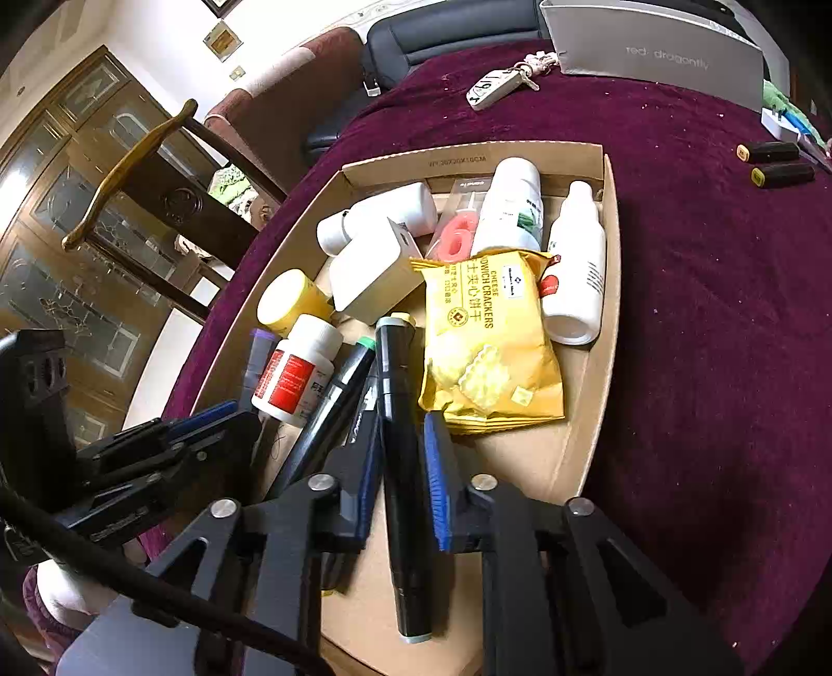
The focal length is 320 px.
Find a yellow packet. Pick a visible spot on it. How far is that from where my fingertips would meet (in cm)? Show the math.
Where the fingertips would meet: at (402, 430), depth ~ 12.9 cm
Yellow packet: at (492, 372), depth ~ 11.6 cm
Forward = object depth - fingertip depth = 11.6 - 12.9 = -1.3 cm
Right of the fingertips ~ 3.4 cm
Down from the fingertips ~ -2.5 cm
Straight-line distance = sqrt(forward**2 + right**2 + down**2) = sqrt((-1.3)**2 + 3.4**2 + (-2.5)**2) = 4.4 cm
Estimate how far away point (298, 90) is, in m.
0.990
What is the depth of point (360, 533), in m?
0.065
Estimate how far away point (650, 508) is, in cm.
8.6
